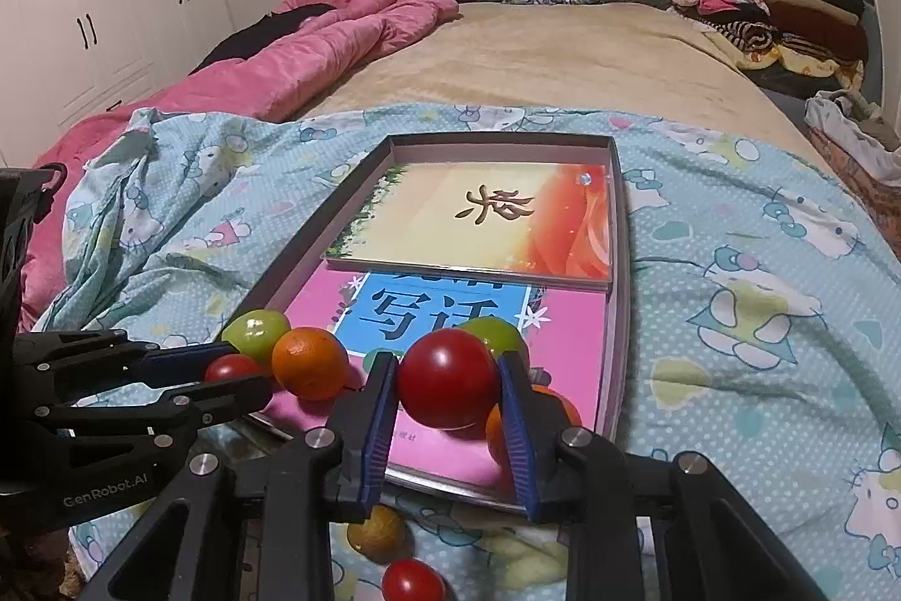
To bring the red tomato at column 448, row 380 horizontally closer to the orange at column 311, row 357, is moving it leftward in the image the wrong way? Format: JSON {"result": "no"}
To carry something from the red tomato at column 448, row 380 over to the orange at column 311, row 357, which direction in the camera image does the arm travel, left or right? Format: JSON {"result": "left"}
If the arm drove the camera straight at either of the orange at column 311, row 357 or the red tomato at column 448, row 380 at the same speed, which would leave more time to stop before impact? Format: JSON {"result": "the orange"}
Suppose both were swapped for identical balls at the same spots. Which ball would appear tinier, the red tomato at column 448, row 380 or the green fruit at column 254, row 334? Format: JSON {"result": "the green fruit"}
